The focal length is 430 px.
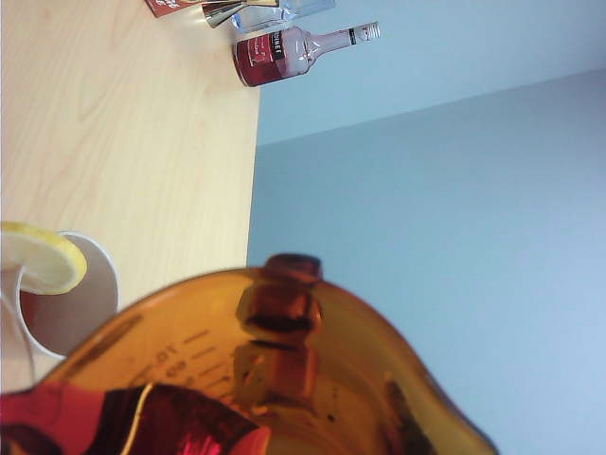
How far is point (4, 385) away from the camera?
0.947 feet

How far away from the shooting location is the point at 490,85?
82.05 inches

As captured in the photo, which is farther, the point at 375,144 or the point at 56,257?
the point at 375,144

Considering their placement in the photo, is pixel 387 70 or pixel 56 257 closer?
pixel 56 257

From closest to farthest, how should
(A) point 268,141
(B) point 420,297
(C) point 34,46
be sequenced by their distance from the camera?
(C) point 34,46 < (B) point 420,297 < (A) point 268,141

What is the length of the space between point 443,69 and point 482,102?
0.879ft

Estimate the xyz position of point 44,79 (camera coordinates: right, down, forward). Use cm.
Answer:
(-23.0, -12.8, 37.7)

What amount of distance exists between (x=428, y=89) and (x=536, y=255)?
957 mm

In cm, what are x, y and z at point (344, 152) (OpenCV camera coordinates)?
(18.6, -38.6, 224.6)

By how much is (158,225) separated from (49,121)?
0.17 m

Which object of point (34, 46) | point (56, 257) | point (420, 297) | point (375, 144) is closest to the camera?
point (56, 257)

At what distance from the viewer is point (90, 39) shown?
0.45 meters

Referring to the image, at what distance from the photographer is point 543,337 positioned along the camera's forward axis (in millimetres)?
1491

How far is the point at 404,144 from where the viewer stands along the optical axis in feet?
7.02

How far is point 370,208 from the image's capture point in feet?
6.57

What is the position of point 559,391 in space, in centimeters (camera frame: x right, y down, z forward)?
(81.1, 53.3, 139.8)

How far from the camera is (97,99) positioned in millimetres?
440

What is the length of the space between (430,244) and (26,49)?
5.388ft

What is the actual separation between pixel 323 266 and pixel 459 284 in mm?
576

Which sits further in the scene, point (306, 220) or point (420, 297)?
point (306, 220)

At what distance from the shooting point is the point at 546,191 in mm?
1755

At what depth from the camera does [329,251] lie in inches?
76.79

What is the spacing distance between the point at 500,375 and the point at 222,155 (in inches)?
49.83
